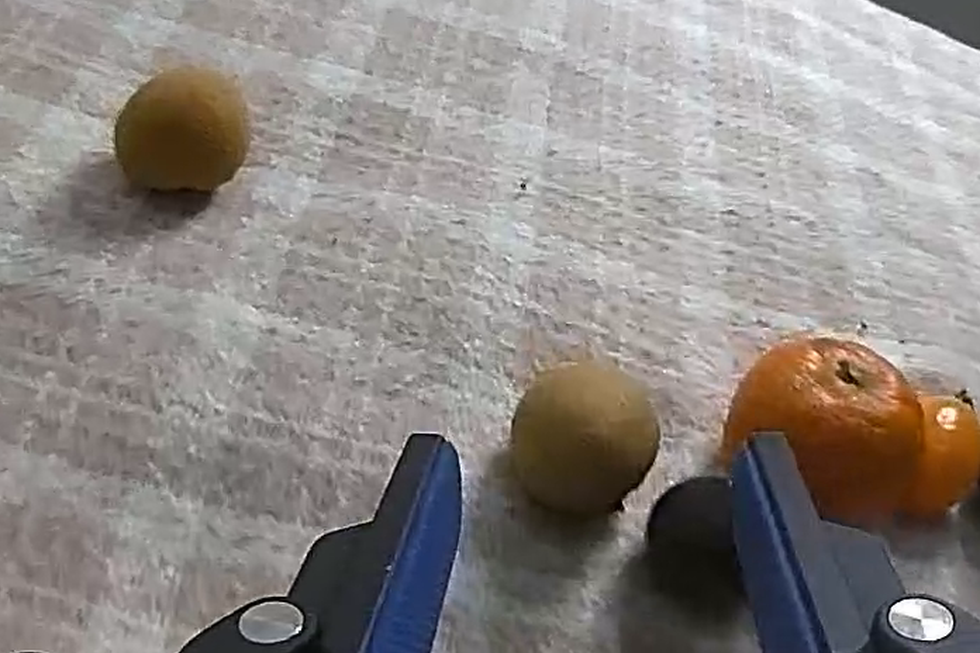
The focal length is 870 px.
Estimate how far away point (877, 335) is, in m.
0.21
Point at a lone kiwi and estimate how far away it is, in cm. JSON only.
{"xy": [182, 131], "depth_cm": 15.0}
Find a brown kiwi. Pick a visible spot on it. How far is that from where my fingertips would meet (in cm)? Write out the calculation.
Where the fingertips would meet: pixel (599, 460), depth ≈ 13.1 cm
Brown kiwi: pixel (586, 436), depth ≈ 13.6 cm
Ahead = object depth - fingertip depth = 13.6 - 13.1 = 0.5 cm
Right of the fingertips ≈ -0.2 cm
Down from the fingertips ≈ -0.2 cm
Total distance = √(ahead² + right² + down²) = √(0.5² + (-0.2)² + (-0.2)²) = 0.6 cm
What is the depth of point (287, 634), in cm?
7.6
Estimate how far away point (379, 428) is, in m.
0.14
